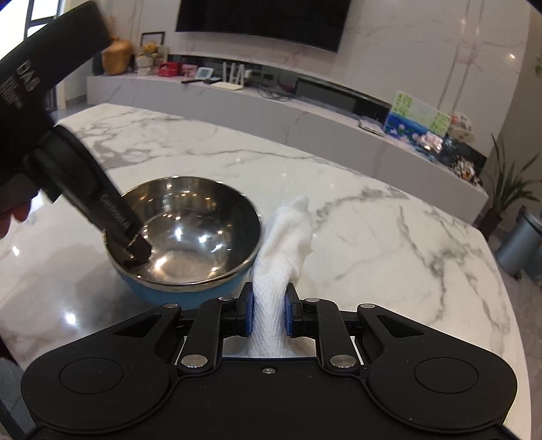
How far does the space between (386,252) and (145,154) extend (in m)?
0.42

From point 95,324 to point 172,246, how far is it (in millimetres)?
102

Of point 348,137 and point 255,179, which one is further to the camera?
point 348,137

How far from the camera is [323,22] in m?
1.09

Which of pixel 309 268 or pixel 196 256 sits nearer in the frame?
pixel 196 256

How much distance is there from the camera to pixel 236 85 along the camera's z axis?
1494 mm

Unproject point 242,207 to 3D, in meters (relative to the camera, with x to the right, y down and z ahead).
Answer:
(-0.021, -0.016, 0.200)

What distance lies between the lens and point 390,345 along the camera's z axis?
60 millimetres

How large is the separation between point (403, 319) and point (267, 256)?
8.7 centimetres

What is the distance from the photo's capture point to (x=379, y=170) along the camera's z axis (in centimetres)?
133.6

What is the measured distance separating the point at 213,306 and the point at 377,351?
58 mm

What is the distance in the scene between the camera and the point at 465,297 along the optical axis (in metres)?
0.28

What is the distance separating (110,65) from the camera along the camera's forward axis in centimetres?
158.8

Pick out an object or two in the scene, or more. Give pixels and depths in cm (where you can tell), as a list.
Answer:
- grey bin (522, 244)
- plant (504, 189)
- long marble counter (305, 112): 132.3 cm
- white paper towel (288, 244): 15.4 cm

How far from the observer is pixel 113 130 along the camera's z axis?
0.47m

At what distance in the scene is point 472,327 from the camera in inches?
9.43

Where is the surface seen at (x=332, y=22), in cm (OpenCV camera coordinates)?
(36.3, -118.2, 107.3)

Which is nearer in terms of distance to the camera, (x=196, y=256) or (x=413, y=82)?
(x=196, y=256)
